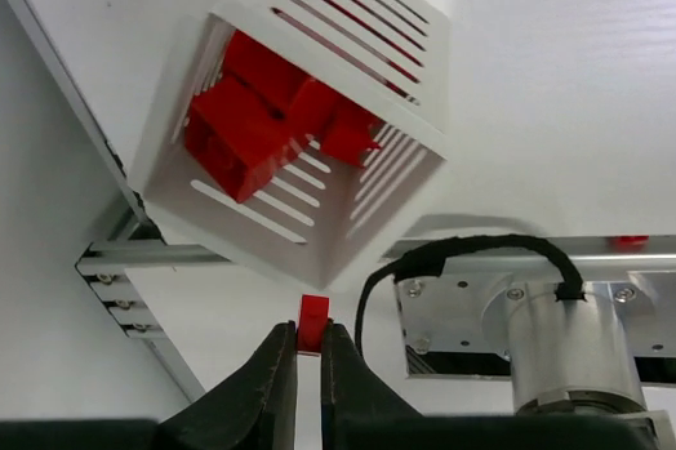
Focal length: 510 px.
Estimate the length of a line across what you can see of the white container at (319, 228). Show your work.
True span ≈ 8.2 cm
Edge pixels: (165, 64), (444, 162)
Span in pixels = √((444 - 165)² + (162 - 64)²) = 296 px
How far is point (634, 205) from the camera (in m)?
0.262
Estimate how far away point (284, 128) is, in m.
0.178
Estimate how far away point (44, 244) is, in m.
0.377
